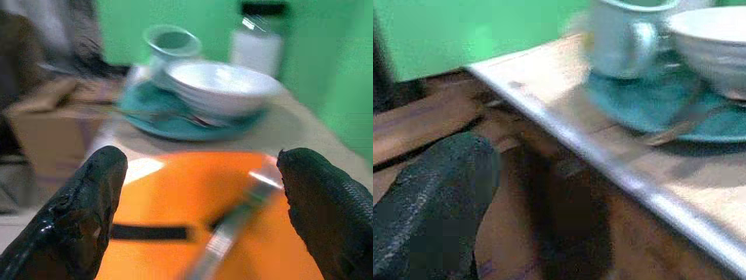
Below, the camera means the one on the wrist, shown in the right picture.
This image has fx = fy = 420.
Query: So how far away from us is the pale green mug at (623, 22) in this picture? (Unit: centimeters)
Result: 31.5
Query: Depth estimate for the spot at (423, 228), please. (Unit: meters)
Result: 0.066
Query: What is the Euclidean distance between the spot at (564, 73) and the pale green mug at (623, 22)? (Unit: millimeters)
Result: 138
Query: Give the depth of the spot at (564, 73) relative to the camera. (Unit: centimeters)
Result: 44.4
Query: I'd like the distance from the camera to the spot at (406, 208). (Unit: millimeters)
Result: 67
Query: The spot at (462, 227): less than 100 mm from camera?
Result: Yes
